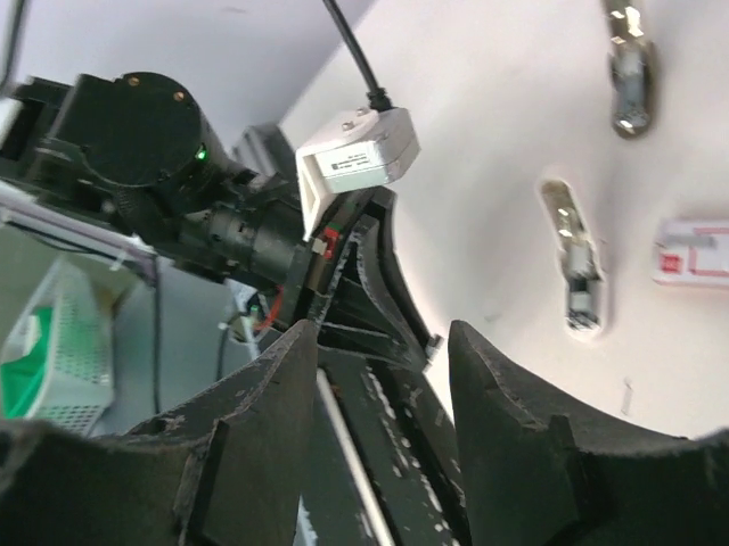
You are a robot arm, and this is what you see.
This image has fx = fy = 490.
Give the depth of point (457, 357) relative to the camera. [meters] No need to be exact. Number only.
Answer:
0.12
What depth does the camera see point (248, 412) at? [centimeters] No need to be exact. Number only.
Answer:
8
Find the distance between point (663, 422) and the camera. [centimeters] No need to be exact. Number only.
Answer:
26
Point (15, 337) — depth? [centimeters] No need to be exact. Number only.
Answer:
92
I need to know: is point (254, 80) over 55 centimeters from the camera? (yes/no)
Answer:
yes
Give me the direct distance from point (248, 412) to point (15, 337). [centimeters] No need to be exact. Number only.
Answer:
105
